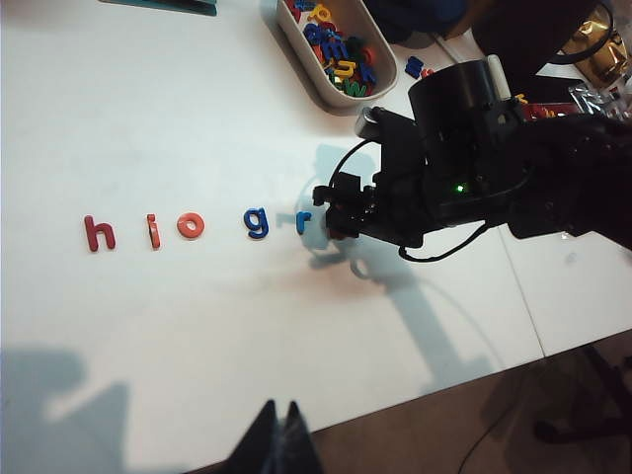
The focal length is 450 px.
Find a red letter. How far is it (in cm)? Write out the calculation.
Pixel: (188, 217)
Edge pixels: (177, 225), (203, 225)
Size in pixels = 203 - 177 = 26 px
Real size: about 2.4 cm
Distance from the camera = focal length * real size / size in pixels = 450 * 2.4 / 26 = 41.5 cm
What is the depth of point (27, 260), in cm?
36.7
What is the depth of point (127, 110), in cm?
45.0
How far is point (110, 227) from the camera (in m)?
0.400
